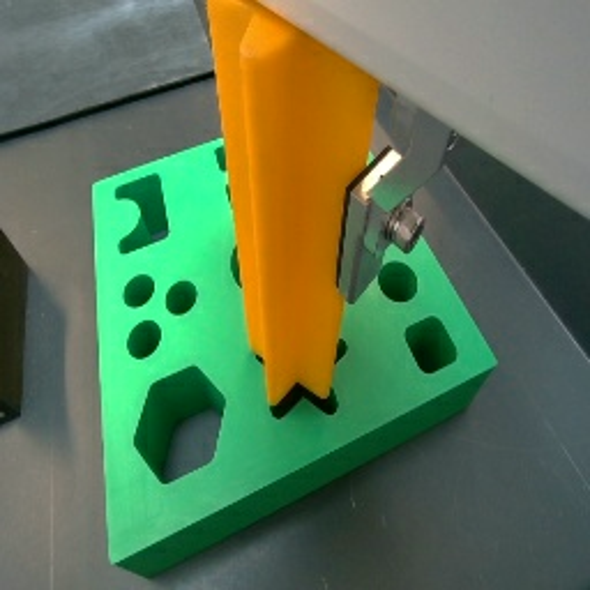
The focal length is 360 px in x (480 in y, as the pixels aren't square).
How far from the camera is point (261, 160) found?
110 millimetres

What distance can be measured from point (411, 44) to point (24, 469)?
11.95 inches

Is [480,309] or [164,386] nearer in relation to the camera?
[164,386]

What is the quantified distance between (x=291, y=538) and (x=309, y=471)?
45 millimetres

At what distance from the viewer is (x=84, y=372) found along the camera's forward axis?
0.280 metres

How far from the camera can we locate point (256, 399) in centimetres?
21.1

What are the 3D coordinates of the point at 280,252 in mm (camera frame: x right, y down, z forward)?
(-3, -12, 136)

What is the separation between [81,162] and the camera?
0.397 m

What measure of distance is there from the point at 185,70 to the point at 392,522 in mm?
438

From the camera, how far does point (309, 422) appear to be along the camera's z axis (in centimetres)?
20.4

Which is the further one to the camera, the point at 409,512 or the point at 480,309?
the point at 480,309

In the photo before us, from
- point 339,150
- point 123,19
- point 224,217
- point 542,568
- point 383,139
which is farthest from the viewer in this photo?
point 123,19

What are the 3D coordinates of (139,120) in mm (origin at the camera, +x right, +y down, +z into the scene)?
(-178, -156, 426)

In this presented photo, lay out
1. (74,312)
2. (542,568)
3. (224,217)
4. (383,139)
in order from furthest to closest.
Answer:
(383,139) → (74,312) → (224,217) → (542,568)

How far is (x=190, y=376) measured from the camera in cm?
22.9

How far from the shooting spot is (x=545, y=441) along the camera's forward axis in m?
0.242

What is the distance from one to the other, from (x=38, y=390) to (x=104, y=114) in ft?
0.906

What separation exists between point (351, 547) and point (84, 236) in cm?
31.2

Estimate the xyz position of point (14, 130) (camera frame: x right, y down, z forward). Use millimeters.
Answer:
(-322, -145, 419)

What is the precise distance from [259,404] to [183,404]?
0.066 metres

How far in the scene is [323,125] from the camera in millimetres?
109

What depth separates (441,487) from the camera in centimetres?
23.2

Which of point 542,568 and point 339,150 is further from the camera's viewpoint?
point 542,568
